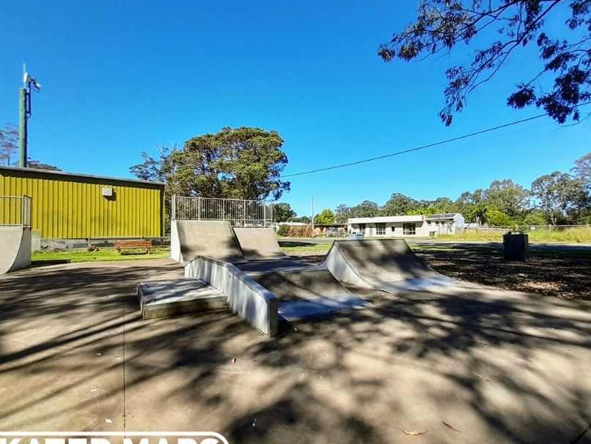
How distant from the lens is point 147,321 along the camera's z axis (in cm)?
475

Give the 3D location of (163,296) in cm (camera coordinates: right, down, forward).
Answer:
(-215, 122, 531)

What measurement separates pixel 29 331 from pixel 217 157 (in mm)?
26581

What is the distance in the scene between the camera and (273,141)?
28.3 meters

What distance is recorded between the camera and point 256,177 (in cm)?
2682

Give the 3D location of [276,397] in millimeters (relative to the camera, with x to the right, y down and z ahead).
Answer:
(-147, 1466, 2647)

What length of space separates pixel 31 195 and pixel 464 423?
20.5 m

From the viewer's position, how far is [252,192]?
28.2 m

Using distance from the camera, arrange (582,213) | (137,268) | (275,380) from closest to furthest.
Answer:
(275,380), (137,268), (582,213)

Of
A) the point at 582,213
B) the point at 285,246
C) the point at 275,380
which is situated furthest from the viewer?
the point at 582,213

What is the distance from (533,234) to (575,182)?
28661 mm

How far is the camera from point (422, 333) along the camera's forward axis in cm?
402

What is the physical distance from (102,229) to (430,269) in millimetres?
17436

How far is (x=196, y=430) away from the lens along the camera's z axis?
2258 mm

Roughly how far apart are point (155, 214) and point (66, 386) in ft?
59.4

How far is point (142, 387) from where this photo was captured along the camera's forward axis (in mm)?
2849

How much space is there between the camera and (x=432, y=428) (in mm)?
2186

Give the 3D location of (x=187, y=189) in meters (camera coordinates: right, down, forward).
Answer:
(-9.80, -3.03, 29.47)

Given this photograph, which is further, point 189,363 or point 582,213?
point 582,213

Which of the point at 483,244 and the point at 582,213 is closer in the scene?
the point at 483,244

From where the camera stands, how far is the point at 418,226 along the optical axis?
5097cm

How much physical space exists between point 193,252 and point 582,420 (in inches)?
455
